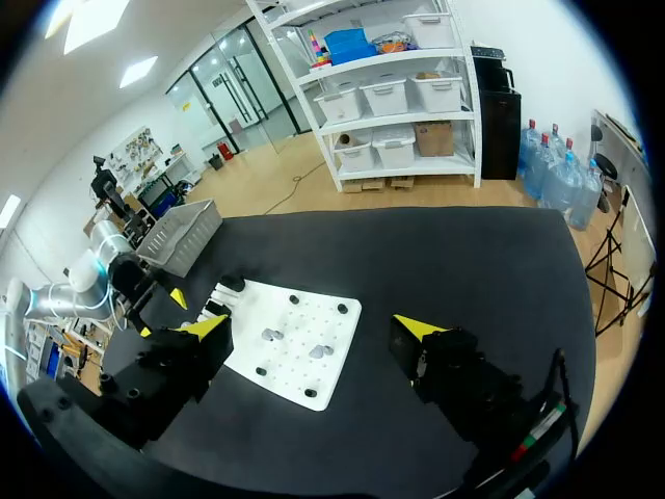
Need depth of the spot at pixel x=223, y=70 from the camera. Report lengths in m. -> 2.803 m, roughly.
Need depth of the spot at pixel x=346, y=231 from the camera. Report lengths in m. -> 0.397 m, roughly.
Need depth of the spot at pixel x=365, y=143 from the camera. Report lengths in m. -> 1.476 m, roughly.
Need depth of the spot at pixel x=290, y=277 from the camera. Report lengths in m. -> 0.373 m, roughly.
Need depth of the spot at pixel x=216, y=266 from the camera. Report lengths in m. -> 0.480 m, roughly.
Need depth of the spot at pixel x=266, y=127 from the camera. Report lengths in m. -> 3.390 m, roughly.
